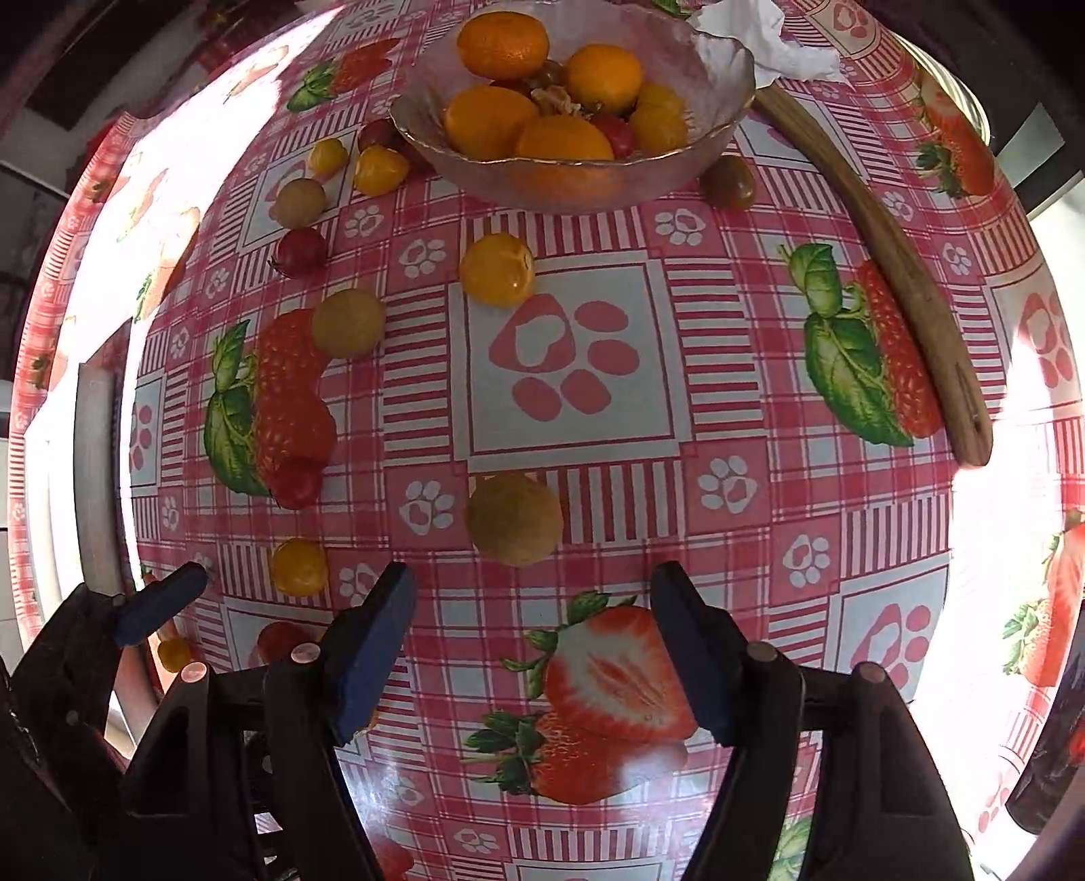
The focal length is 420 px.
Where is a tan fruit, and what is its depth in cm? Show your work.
Position in the image: (514, 518)
Edges: (468, 502), (561, 536)
Apparent size = sqrt((561 - 468)^2 + (536 - 502)^2) = 99 px
True size ≈ 2.8 cm
Distance = focal length * true size / apparent size = 420 * 2.8 / 99 = 11.9 cm
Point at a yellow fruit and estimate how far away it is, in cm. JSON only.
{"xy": [499, 264], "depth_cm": 11.7}
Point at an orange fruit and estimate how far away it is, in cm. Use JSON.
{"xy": [483, 117], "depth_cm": 11.0}
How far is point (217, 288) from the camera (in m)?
0.162
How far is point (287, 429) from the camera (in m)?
0.147
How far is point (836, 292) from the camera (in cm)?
11.8
